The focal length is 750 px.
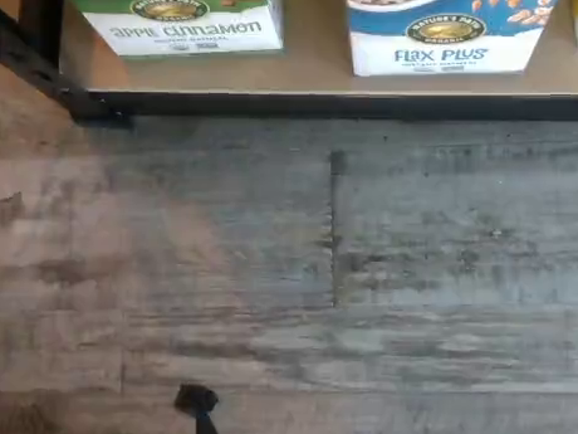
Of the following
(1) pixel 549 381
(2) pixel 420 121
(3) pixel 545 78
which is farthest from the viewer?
(2) pixel 420 121

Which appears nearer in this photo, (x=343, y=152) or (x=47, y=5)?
(x=47, y=5)

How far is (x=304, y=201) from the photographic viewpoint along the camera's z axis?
0.640 metres

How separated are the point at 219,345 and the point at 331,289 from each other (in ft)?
0.343

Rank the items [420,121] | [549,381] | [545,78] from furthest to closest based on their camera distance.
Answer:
[420,121] > [549,381] > [545,78]

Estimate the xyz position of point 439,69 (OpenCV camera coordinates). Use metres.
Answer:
(0.107, -0.105, 0.542)

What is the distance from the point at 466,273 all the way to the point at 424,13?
0.235 metres

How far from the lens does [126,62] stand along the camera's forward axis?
59.1 centimetres

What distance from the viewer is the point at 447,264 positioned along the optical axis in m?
0.616

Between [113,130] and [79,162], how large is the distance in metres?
0.041

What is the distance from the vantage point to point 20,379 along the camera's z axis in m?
0.655

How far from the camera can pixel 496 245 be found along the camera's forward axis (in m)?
0.613

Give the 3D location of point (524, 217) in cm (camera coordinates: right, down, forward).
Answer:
(19.4, 0.0, 61.4)

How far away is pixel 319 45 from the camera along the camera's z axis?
575mm

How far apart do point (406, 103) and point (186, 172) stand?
0.198 metres

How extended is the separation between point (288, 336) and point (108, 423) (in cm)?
16.7

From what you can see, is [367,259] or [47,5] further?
[367,259]

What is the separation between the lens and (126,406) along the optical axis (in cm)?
63.9

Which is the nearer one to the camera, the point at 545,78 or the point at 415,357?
the point at 545,78

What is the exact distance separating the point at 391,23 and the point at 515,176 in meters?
0.210

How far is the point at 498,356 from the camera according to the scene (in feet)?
1.970

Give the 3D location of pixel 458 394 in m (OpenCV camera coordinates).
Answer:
(0.137, 0.144, 0.601)

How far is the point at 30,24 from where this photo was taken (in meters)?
0.551
